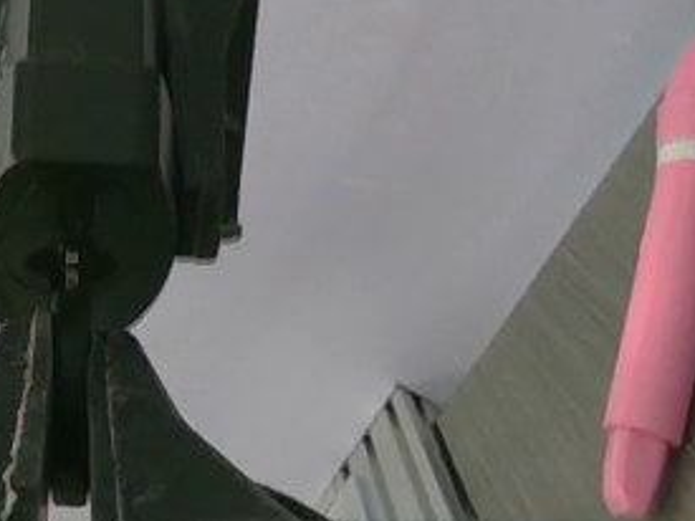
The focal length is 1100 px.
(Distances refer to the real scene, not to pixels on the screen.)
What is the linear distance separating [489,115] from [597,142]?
0.244ft

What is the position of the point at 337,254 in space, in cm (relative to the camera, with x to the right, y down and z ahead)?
(-1.1, -0.5, 77.6)

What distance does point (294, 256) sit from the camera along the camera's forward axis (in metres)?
0.771

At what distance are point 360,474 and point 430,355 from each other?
98mm

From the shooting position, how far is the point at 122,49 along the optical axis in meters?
0.141

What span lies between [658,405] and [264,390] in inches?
13.92

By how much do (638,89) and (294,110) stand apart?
22.0 centimetres

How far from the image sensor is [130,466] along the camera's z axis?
0.091m

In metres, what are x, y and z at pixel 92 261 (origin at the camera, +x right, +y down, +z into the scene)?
(-0.035, 0.000, 0.145)

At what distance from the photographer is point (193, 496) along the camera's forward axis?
0.085 m

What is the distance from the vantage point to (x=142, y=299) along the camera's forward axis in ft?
0.500

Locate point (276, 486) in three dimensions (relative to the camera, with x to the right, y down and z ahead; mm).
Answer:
(-57, 170, 841)

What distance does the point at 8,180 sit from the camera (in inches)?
5.22

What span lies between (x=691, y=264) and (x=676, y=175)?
0.148 ft

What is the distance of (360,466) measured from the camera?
0.810 metres

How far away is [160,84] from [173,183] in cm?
1.7

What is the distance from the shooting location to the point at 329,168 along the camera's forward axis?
0.750 meters

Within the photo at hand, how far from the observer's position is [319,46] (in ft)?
2.355
